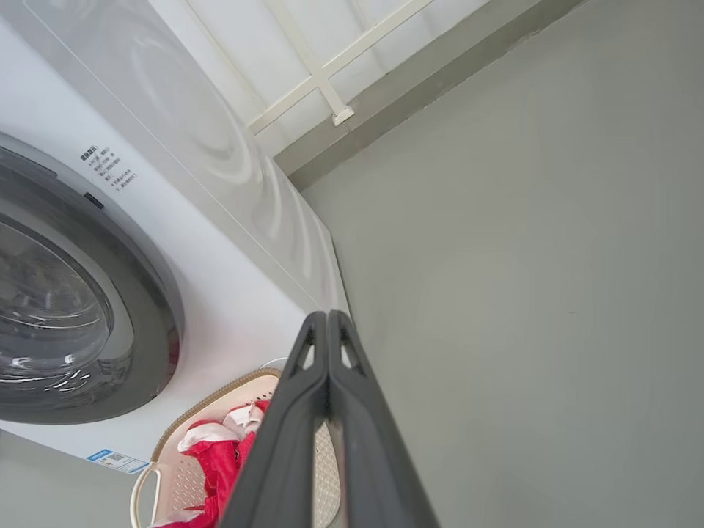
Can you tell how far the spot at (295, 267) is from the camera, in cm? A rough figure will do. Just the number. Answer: 58
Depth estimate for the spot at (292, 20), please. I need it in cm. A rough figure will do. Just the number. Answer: 103
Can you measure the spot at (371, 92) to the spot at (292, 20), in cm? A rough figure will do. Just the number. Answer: 35
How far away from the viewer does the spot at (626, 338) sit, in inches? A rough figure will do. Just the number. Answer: 18
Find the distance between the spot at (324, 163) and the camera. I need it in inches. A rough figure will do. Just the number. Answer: 46
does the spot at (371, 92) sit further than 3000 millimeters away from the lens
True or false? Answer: False
